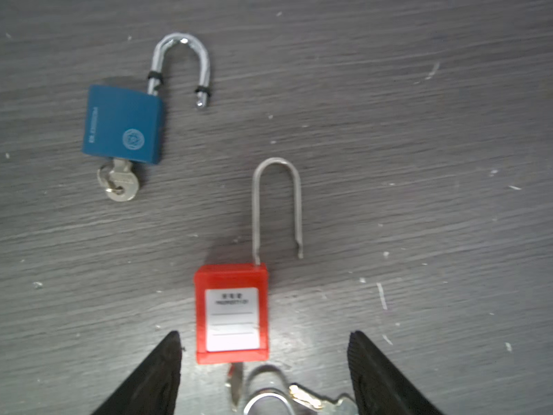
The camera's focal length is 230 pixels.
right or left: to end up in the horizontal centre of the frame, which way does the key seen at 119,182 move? right
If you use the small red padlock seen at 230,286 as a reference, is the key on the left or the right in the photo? left
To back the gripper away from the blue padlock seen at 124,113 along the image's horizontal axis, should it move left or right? right
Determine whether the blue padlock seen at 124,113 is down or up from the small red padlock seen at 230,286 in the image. up
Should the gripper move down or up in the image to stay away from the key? down
